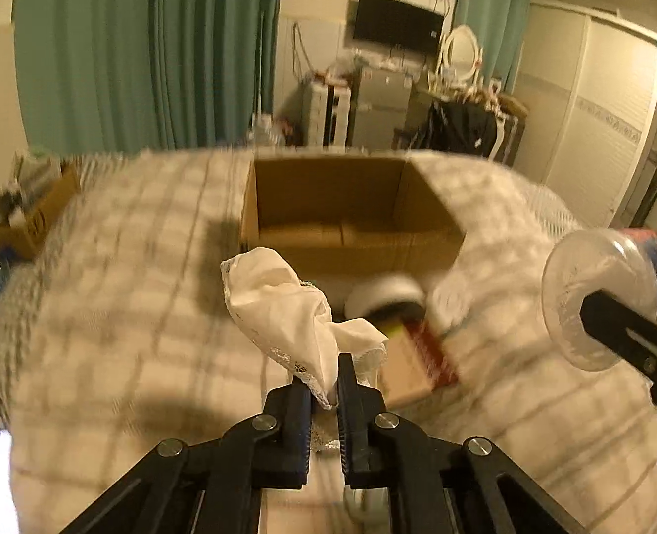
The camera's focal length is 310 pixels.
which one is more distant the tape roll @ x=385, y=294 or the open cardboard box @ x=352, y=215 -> open cardboard box
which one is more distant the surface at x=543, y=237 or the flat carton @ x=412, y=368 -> surface at x=543, y=237
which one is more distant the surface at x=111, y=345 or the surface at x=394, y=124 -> surface at x=394, y=124
